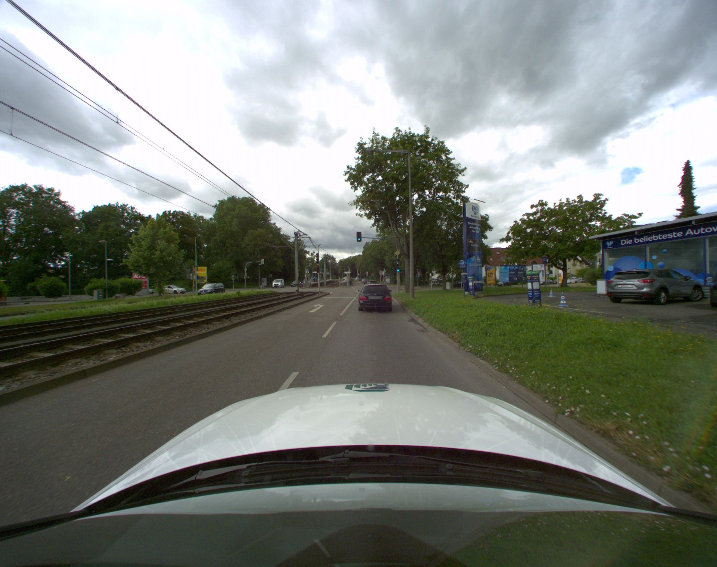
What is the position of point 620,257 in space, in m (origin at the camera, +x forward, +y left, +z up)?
(17.30, -16.58, 1.57)

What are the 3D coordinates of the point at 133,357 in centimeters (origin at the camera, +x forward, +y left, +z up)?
(516, 443, -144)

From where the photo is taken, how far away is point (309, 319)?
35.7 feet

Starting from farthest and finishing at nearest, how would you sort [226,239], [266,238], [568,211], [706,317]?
[266,238] > [226,239] > [568,211] > [706,317]

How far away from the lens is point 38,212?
4814cm

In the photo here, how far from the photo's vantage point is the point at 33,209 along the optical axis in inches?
1882

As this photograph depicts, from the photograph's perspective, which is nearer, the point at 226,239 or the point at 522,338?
the point at 522,338

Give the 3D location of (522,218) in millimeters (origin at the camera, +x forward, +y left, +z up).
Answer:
(30177, -17836, 6997)

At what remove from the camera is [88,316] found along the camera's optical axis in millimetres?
11188

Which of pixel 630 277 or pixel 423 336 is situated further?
pixel 630 277

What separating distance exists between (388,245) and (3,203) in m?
71.5

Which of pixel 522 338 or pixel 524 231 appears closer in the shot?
pixel 522 338

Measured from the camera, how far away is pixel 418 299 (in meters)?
17.8

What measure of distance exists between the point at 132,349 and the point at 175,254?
3085cm

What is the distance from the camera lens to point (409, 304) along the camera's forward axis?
14.7 metres

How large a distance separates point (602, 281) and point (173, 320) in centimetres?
2415

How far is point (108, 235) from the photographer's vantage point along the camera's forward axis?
4958 cm

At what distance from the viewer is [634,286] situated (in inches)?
483

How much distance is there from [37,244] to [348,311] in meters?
66.8

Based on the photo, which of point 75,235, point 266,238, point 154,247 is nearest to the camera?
point 154,247

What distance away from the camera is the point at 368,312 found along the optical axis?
1360 centimetres

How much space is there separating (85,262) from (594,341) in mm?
68717

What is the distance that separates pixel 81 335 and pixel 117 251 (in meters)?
58.0
